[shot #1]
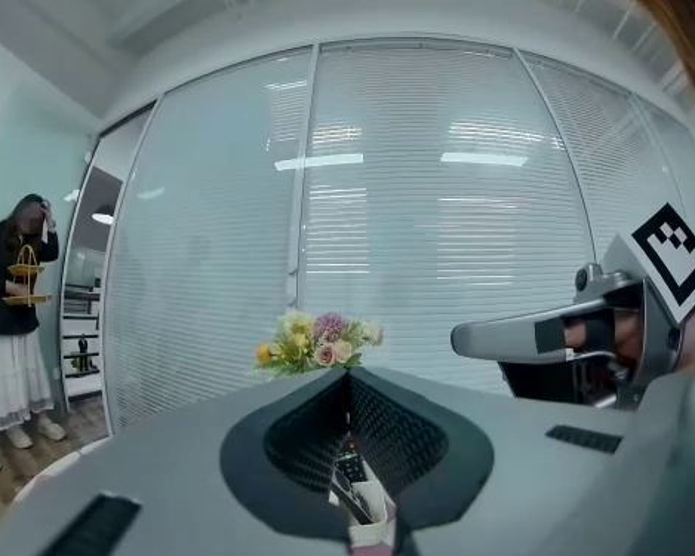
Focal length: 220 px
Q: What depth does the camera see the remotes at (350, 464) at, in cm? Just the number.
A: 29.7
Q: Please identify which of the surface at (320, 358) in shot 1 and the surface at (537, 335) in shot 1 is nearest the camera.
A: surface at (537, 335) in shot 1
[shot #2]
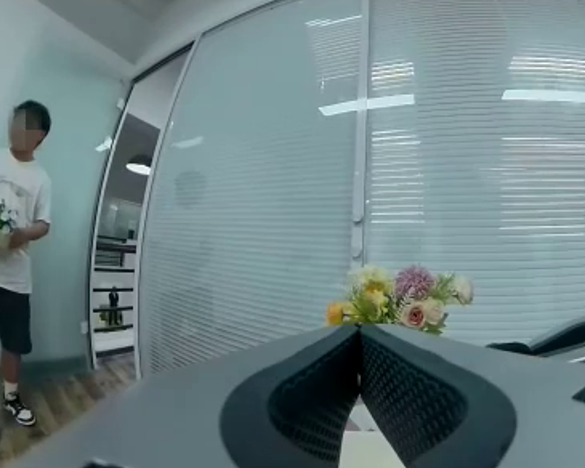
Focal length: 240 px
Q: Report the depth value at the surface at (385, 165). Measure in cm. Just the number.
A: 62.2
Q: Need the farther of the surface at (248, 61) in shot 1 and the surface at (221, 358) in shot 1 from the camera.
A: surface at (248, 61) in shot 1
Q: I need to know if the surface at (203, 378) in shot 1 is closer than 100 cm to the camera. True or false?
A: true
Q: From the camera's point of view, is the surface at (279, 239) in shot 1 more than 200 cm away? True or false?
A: false
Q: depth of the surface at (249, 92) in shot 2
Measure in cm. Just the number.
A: 94.5
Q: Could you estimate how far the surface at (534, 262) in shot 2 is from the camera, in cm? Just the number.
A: 40.3
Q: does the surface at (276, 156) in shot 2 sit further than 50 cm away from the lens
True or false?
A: true
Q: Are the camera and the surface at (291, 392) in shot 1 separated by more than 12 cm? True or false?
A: false
